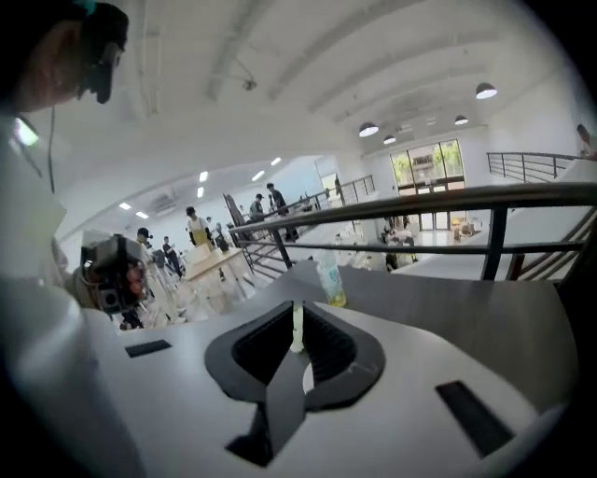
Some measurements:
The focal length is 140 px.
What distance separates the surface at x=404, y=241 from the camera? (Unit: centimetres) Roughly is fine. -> It's roughly 497 centimetres from the lens.
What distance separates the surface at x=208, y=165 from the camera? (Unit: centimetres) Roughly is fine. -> It's roughly 226 centimetres from the lens.
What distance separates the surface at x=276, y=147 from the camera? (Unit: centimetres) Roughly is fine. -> It's roughly 318 centimetres from the lens.
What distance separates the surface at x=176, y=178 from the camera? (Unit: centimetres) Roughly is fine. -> It's roughly 193 centimetres from the lens.
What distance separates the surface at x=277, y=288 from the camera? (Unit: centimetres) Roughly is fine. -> It's roughly 69 centimetres from the lens.
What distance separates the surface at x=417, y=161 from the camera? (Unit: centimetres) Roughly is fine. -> It's roughly 473 centimetres from the lens.
